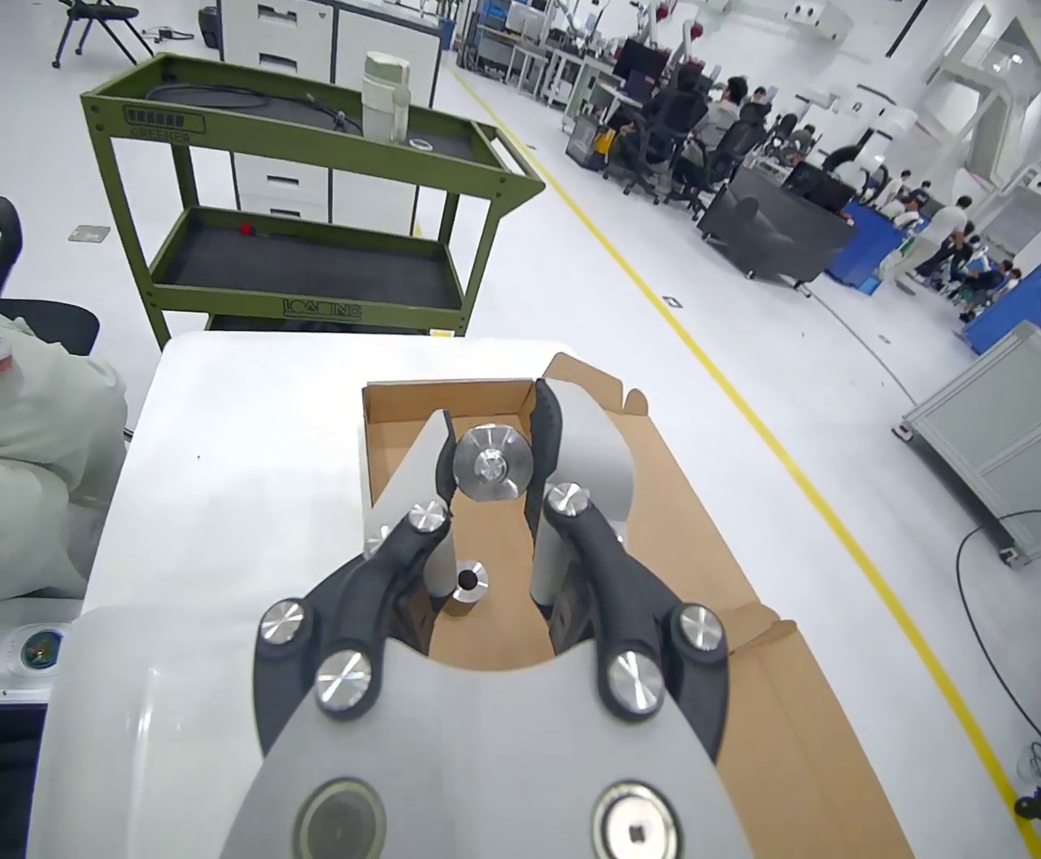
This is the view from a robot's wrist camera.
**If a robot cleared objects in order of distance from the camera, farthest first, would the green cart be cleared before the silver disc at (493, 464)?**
Yes.

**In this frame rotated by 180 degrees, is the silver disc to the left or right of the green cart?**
Left.

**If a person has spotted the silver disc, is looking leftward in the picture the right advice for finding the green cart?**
Yes.

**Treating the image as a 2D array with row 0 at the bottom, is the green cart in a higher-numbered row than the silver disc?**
Yes.

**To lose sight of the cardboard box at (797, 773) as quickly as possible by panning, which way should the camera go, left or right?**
Left.

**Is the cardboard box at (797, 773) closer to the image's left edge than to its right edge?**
No.

